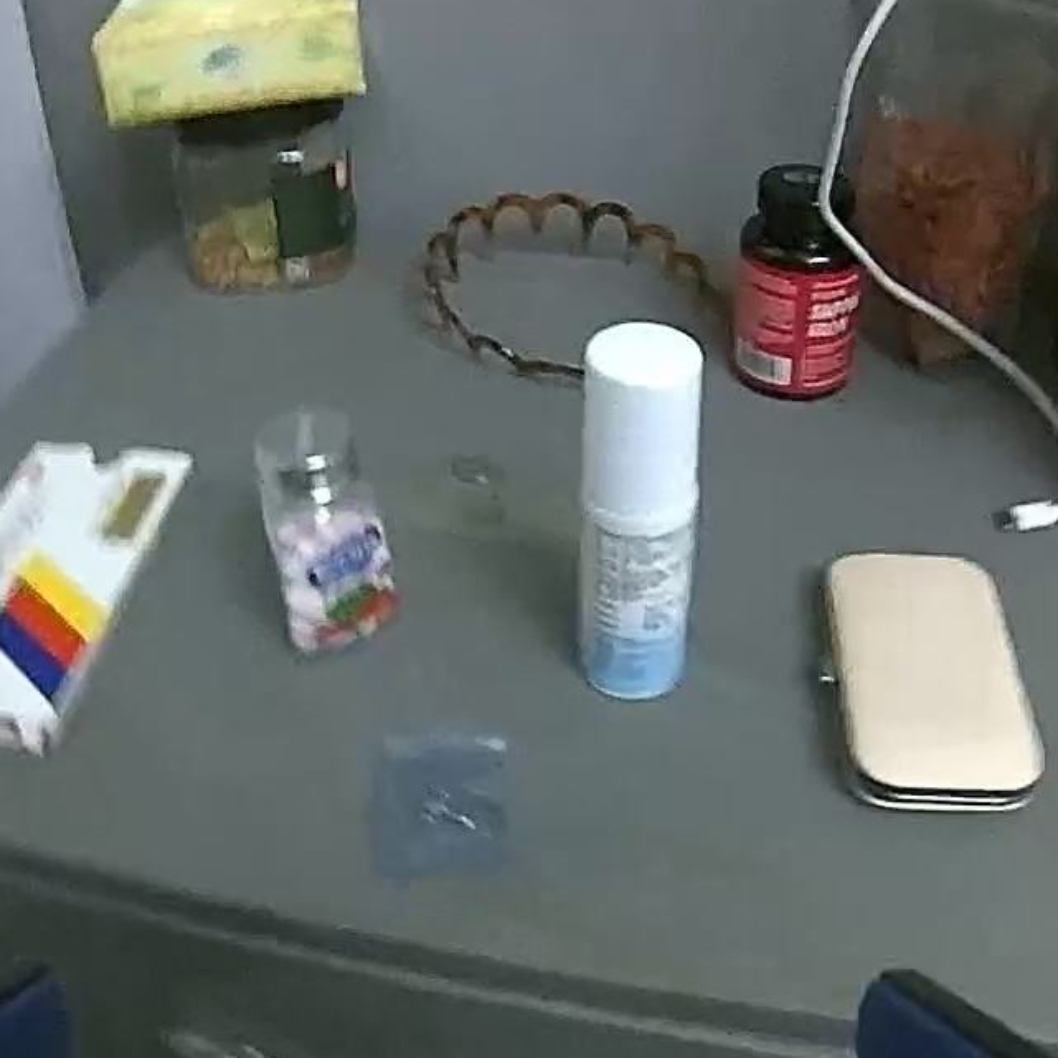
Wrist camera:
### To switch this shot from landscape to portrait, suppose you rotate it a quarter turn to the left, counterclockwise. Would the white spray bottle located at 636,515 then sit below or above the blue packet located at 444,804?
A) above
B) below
A

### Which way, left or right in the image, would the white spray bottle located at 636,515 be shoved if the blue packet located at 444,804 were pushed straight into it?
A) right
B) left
A

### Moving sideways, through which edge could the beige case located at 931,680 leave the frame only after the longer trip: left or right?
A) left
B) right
A

